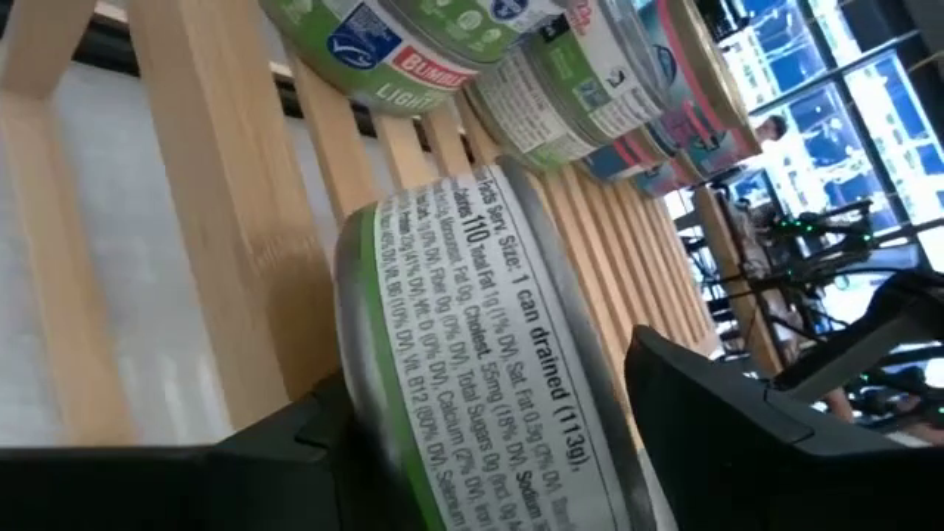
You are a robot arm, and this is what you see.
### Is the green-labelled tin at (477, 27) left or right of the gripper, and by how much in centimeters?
Left: 1.0 centimetres

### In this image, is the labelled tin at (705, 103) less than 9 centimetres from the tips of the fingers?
No

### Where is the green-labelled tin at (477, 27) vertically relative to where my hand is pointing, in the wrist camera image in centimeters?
Up: 7.3 centimetres

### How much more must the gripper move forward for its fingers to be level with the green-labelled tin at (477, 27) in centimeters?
4.3 centimetres

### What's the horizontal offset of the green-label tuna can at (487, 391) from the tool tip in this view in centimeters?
Left: 0.8 centimetres

